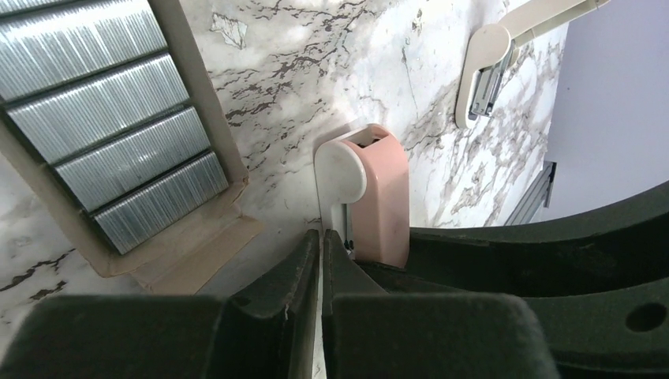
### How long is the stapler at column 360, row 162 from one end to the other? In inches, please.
2.2 in.

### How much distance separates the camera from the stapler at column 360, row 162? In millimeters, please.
124 mm.

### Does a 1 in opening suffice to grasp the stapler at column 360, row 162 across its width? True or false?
False.

